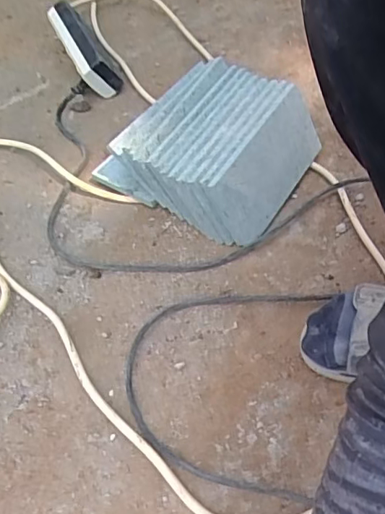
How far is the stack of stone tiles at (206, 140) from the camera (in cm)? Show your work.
Endpoints: (125, 126), (283, 206)
Actual span ~ 23.1 cm
Span in pixels = sqrt((283 - 125)**2 + (206 - 126)**2) = 177 px
Focal length ~ 520 px
Depth = focal length * actual span / span in pixels = 520 * 23.1 / 177 = 67.9 cm
